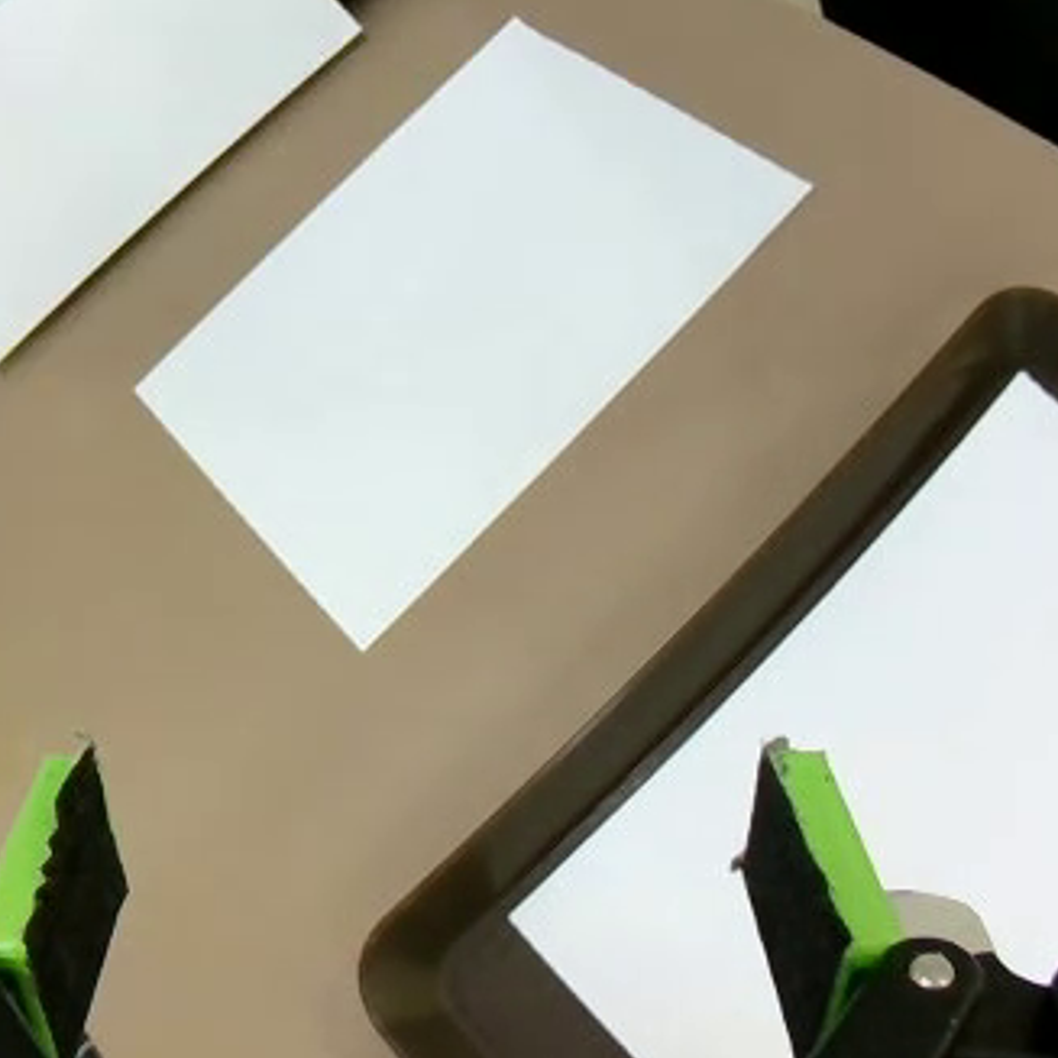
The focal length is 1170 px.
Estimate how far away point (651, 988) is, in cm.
38.9
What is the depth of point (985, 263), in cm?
47.0
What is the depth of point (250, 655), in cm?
51.7
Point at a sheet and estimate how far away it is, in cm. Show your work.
Position in the image: (480, 286)
Opposite edges: (247, 521), (665, 102)
Span in the image = sqrt((665 - 247)**2 + (521 - 102)**2) = 592 px
Actual span ~ 29.5 cm
Depth = focal length * actual span / span in the image = 1170 * 29.5 / 592 = 58.3 cm
